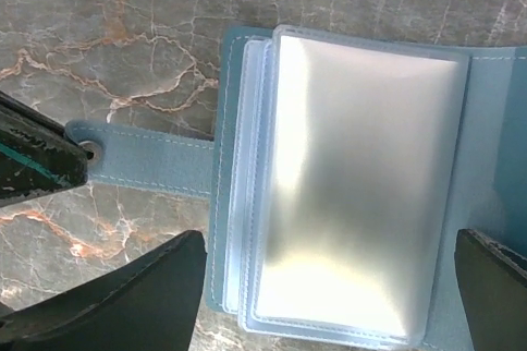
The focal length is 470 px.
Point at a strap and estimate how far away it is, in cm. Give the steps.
Position in the image: (151, 161)
Edges: (133, 186), (143, 128)
Apparent size = √((143 - 133)² + (186 - 128)²) = 59 px
Physical size ≈ 2.2 cm
Depth = focal length · physical size / apparent size = 470 · 2.2 / 59 = 17.5 cm
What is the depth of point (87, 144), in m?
0.16
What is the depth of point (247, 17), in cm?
16.7
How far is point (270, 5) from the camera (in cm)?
16.5
